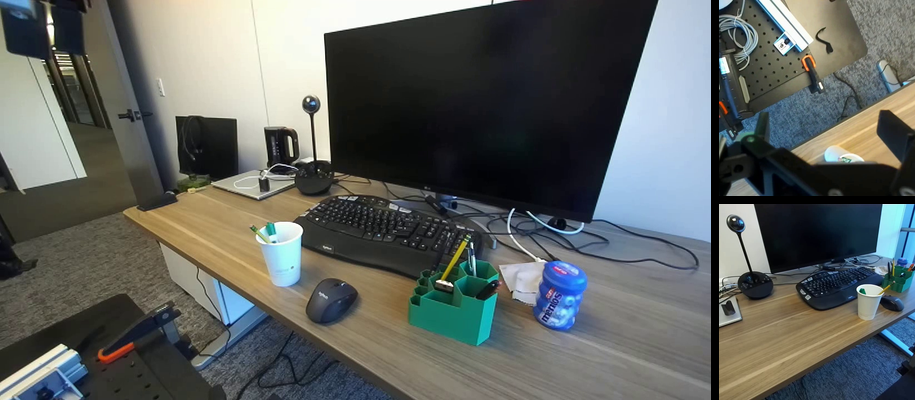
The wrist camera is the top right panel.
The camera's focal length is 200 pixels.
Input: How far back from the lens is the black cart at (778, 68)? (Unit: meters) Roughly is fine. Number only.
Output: 0.53
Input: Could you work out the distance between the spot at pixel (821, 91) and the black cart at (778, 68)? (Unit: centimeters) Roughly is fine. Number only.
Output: 13
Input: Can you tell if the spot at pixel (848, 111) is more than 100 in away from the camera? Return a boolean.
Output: false
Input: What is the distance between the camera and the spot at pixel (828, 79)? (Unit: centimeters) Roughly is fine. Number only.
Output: 138
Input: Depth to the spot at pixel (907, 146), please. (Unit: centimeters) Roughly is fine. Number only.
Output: 13
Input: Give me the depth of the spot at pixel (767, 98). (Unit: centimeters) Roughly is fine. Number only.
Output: 53
